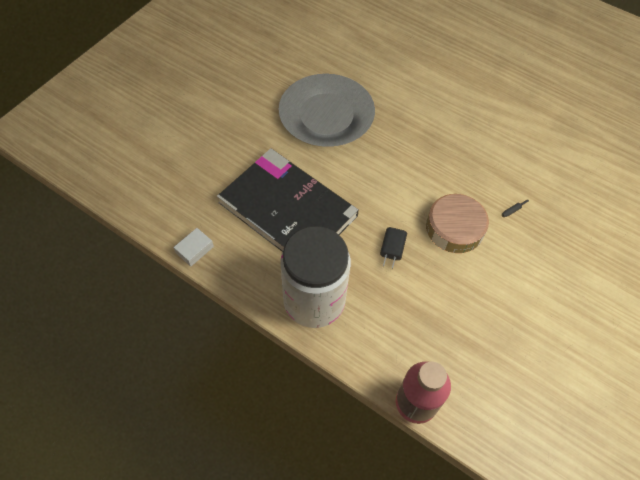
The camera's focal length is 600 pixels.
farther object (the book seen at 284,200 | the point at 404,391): book seen at 284,200
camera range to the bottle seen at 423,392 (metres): 0.668
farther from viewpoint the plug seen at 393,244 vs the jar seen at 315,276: plug
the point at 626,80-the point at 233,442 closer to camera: point at 626,80
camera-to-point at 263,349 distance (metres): 1.609
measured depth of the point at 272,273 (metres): 0.843
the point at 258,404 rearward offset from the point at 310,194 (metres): 0.647
